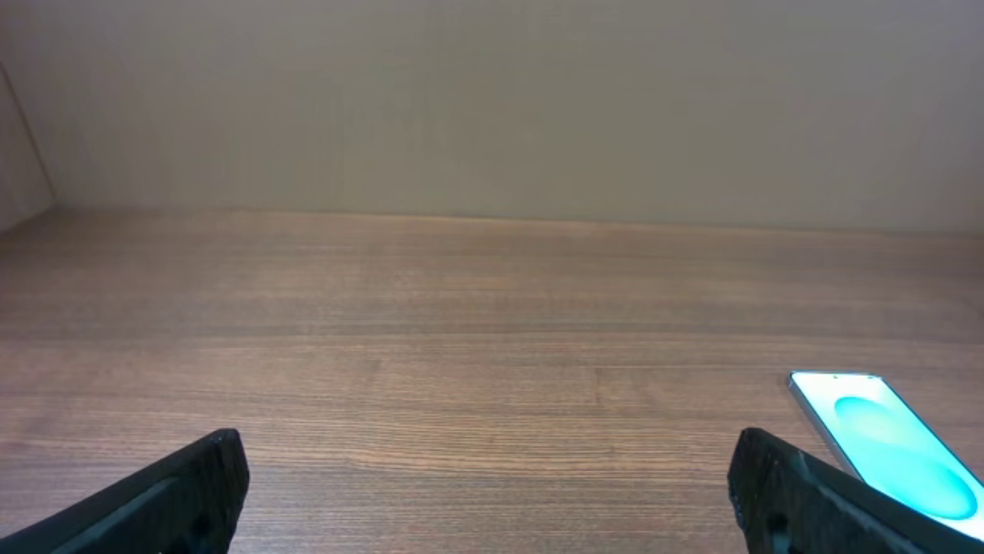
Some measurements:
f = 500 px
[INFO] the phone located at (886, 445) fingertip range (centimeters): 34.5
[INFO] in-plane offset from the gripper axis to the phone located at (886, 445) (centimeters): 25.3 right and 16.4 down
